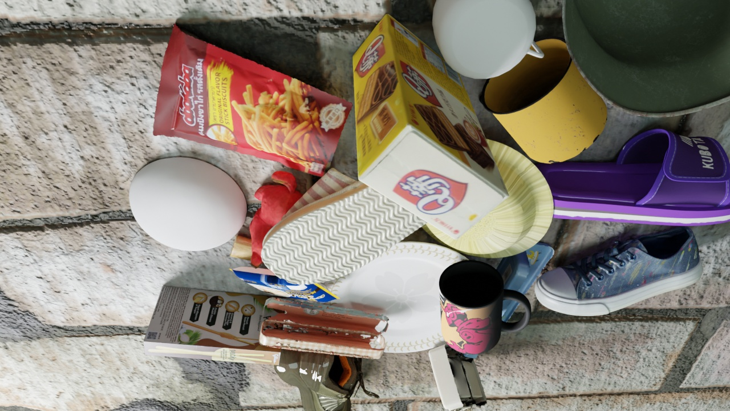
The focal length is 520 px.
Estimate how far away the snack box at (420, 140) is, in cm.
48.7
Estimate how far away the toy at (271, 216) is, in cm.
65.5
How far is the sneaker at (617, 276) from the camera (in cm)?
74.0
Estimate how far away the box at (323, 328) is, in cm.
75.3
